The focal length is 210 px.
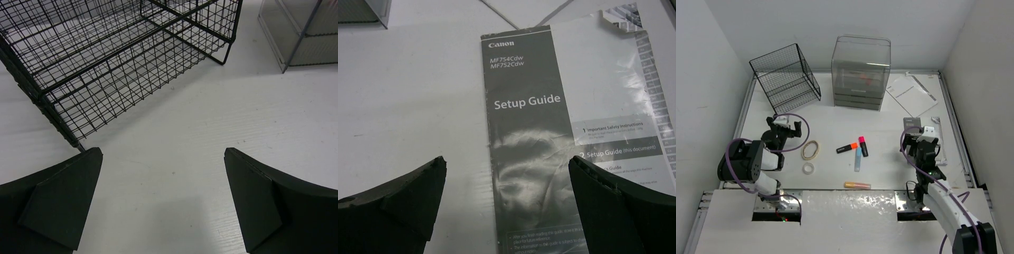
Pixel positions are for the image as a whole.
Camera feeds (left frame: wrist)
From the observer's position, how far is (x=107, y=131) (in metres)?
0.271

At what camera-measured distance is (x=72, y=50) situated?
378 millimetres

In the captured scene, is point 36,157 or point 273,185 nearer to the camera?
point 273,185

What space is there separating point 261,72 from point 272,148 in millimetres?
132

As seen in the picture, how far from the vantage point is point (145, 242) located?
0.639 feet

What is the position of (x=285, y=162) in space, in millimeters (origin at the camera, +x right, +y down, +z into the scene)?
(130, 37, 230)

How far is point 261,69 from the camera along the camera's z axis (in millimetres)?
316

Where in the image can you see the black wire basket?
(117,58)

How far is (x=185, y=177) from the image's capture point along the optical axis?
0.229 m

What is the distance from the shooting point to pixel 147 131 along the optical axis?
0.873 ft

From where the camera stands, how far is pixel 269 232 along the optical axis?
0.084m

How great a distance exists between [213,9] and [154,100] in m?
0.271

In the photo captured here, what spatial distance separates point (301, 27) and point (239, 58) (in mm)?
90

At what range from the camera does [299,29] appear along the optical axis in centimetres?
28.6

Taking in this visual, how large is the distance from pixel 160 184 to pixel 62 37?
367 mm

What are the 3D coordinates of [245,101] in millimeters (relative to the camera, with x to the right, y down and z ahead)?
(104, -40, 284)

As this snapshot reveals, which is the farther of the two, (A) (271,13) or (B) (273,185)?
(A) (271,13)

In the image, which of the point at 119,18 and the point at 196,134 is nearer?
the point at 196,134
